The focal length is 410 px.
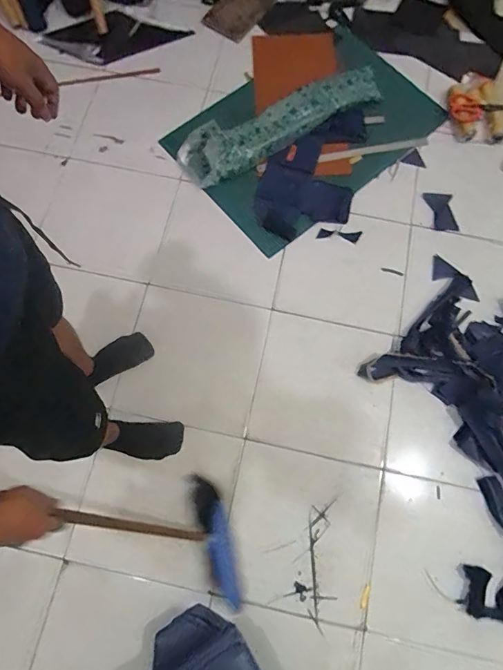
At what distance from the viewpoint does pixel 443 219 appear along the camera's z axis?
1.365 metres

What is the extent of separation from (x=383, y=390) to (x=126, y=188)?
3.502ft

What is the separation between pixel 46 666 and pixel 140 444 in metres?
0.588

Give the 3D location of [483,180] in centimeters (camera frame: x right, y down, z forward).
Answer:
(81.7, -54.4, 145.5)

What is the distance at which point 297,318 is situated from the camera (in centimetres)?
127.0

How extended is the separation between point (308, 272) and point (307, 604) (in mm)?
924

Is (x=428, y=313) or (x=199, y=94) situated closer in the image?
(x=428, y=313)

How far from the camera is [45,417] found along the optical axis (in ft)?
2.309

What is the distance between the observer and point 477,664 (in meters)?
1.023

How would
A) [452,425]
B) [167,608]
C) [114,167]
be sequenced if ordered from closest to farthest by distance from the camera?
[167,608] → [452,425] → [114,167]

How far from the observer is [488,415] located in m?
1.151

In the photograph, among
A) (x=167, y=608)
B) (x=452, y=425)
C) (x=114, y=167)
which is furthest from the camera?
(x=114, y=167)

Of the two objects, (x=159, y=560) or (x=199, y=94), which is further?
(x=199, y=94)

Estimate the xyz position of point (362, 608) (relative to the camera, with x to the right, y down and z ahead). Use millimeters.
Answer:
(286, 704, 1063)

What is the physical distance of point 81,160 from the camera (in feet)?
4.629

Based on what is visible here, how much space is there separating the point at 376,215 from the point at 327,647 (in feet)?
4.097

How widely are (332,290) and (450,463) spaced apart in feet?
1.966

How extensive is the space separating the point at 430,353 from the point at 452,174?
669mm

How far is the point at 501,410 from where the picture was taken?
3.775 feet

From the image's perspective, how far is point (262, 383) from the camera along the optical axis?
1.237 m

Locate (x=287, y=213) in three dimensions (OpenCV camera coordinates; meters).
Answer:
(0.121, -0.403, 1.373)

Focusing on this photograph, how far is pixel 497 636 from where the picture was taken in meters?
1.036
